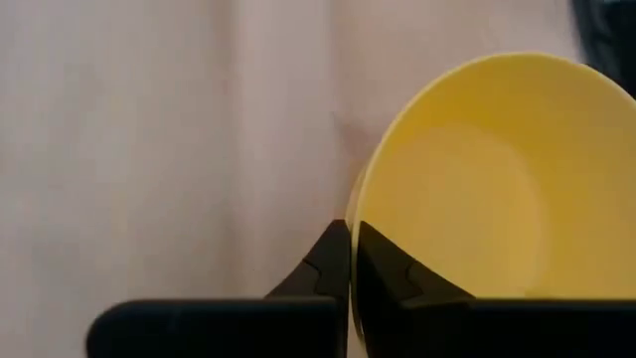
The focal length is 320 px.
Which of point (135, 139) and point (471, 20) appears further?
point (471, 20)

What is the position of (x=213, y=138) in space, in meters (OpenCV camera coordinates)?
(-0.050, -0.020, 0.151)

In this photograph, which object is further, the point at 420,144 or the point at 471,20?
the point at 471,20

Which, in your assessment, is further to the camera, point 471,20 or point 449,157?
point 471,20

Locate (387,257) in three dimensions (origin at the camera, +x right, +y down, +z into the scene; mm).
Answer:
(16, 18, 77)

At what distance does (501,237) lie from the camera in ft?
0.477

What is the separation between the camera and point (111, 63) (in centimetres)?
14.8

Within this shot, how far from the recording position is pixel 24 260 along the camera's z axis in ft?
0.415

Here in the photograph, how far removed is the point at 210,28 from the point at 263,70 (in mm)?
34

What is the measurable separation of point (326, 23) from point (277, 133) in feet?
0.228

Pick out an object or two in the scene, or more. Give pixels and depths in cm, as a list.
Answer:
- yellow bowl (477, 179): 14.3 cm

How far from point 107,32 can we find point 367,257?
0.159 meters

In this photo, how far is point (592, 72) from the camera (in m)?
0.116

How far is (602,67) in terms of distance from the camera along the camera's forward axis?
20.3 cm

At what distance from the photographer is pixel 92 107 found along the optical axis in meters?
0.142

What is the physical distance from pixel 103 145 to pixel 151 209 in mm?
35

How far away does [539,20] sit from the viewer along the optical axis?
20.8 centimetres

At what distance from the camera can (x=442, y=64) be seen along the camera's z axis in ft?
0.611
